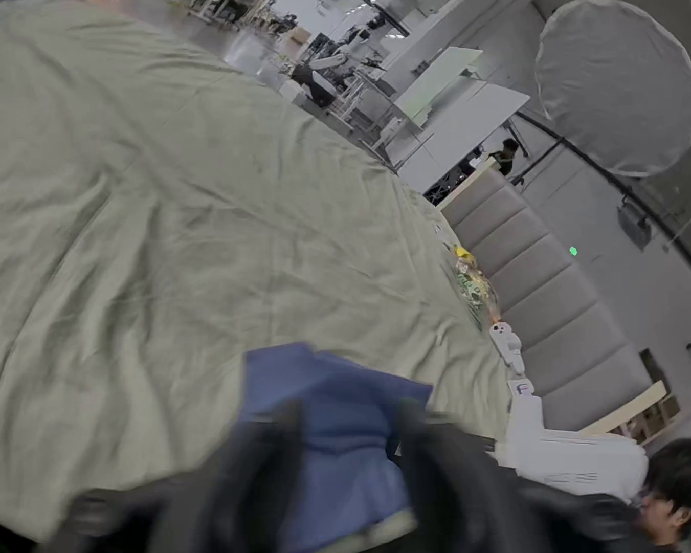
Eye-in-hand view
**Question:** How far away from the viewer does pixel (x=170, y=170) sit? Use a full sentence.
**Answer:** The depth of pixel (x=170, y=170) is 0.305 m.

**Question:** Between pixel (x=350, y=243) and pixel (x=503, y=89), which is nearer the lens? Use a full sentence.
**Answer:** Weighing pixel (x=503, y=89) against pixel (x=350, y=243) for camera distance, the nearer is pixel (x=350, y=243).

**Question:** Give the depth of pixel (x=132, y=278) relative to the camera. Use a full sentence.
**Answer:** Looking through the camera, pixel (x=132, y=278) is about 0.204 m away.

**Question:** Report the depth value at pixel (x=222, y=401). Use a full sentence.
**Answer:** Seen from the camera, pixel (x=222, y=401) lies at a depth of 0.202 m.

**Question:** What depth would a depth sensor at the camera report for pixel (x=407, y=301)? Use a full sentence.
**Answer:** Pixel (x=407, y=301) has a depth from the camera of 0.530 m.

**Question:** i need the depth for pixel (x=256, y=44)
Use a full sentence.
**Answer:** Relative to the camera, pixel (x=256, y=44) sits at a depth of 4.244 m.

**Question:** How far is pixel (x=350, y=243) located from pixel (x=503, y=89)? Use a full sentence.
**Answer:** The 3D distance between pixel (x=350, y=243) and pixel (x=503, y=89) comes to 3.379 m.

